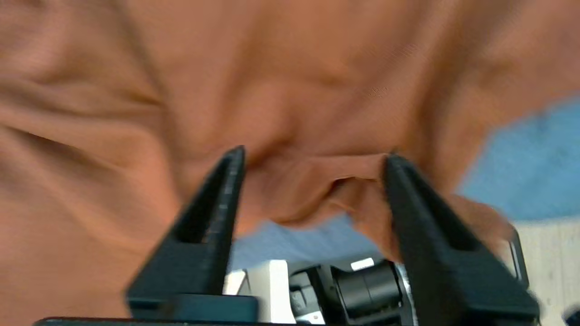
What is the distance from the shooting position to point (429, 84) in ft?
0.53

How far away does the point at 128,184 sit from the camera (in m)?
0.18

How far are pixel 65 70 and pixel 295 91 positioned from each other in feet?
0.42

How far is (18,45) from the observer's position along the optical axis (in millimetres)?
165

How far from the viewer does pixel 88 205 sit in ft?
0.58

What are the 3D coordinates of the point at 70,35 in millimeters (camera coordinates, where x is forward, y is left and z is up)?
(163, 120, 72)

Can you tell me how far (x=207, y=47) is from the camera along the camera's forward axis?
0.17m

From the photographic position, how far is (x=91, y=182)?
0.587ft

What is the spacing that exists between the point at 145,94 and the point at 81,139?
44 mm

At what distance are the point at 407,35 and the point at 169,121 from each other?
0.466 ft

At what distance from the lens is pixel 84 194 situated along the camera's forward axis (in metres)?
0.18

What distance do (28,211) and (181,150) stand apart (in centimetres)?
10.0

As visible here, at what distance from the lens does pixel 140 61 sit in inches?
6.70

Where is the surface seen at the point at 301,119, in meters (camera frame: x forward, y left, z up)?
(0.174, -0.007, 0.027)

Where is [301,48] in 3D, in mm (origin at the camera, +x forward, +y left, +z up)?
(167, -7, 66)

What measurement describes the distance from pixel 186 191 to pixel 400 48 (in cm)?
14.4

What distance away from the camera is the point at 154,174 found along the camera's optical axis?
0.569 ft

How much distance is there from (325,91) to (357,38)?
33 mm
